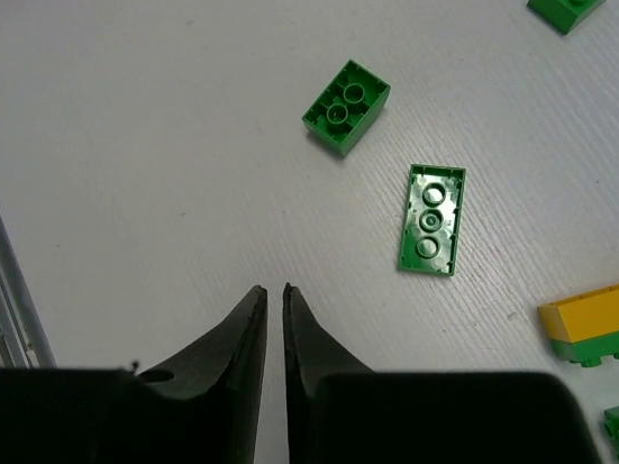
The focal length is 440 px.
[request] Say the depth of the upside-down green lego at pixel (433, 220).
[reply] Relative to the camera, the upside-down green lego at pixel (433, 220) sits at a depth of 26.9 cm.
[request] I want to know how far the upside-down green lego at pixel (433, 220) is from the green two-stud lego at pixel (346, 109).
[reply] The direct distance between the upside-down green lego at pixel (433, 220) and the green two-stud lego at pixel (346, 109) works out to 8.6 cm.
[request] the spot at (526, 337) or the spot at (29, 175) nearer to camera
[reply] Weighing the spot at (526, 337) against the spot at (29, 175) for camera distance, the nearer is the spot at (526, 337).
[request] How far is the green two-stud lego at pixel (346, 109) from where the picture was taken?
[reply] In this image, the depth of the green two-stud lego at pixel (346, 109) is roughly 27.2 cm.
